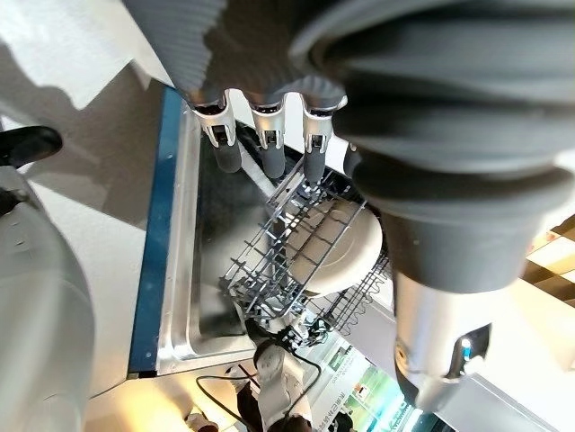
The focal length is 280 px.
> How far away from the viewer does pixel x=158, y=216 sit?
About 0.432 metres.
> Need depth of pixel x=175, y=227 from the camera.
About 0.433 metres.
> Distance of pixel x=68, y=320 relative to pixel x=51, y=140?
About 0.522 metres.
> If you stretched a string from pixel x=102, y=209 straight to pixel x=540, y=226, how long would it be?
About 0.870 metres.
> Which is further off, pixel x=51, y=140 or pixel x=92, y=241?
Pixel x=92, y=241.
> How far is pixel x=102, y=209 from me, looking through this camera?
About 0.734 metres.
